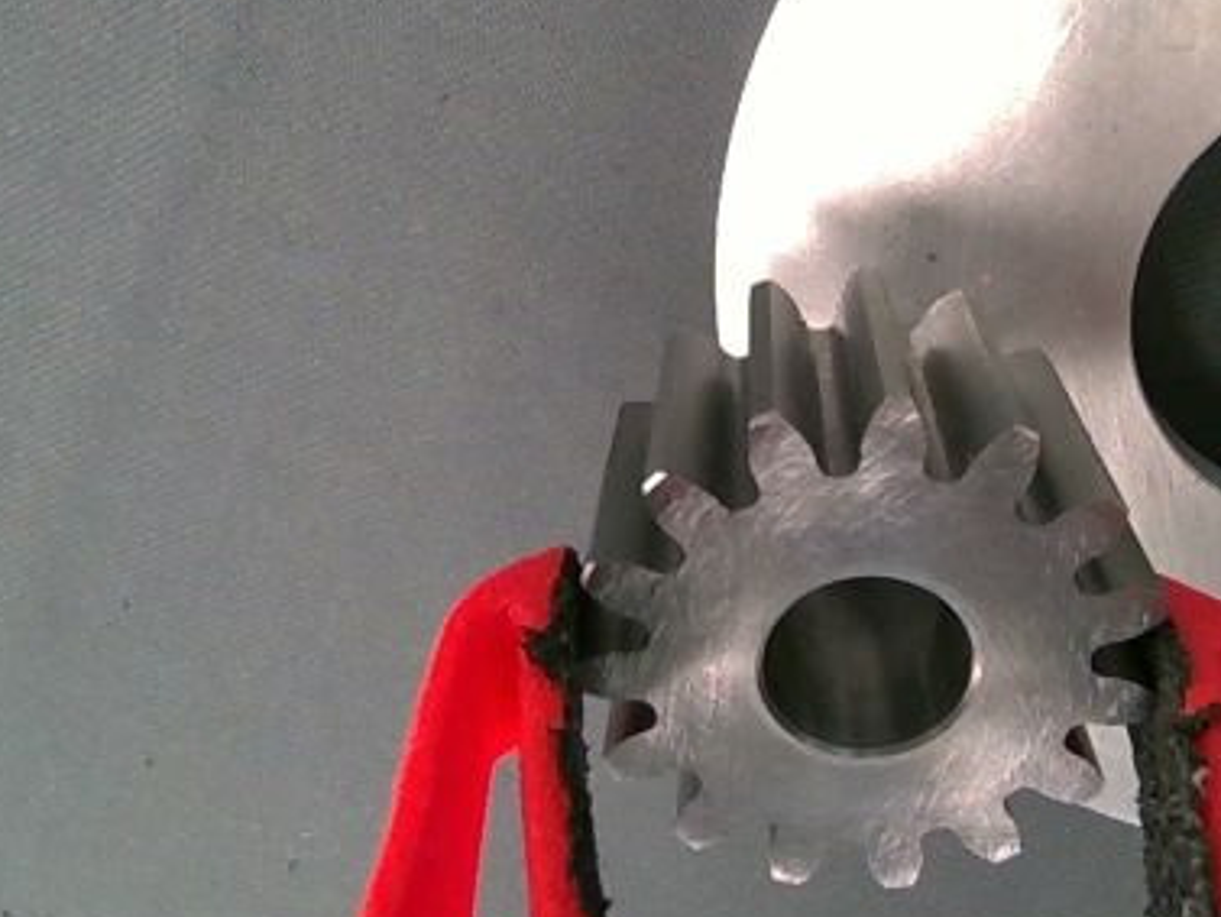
Measured across, the small steel planetary gear at (866, 565) comes to 0.038 m.
The range from the camera to the small steel planetary gear at (866, 565) is 0.085 m.
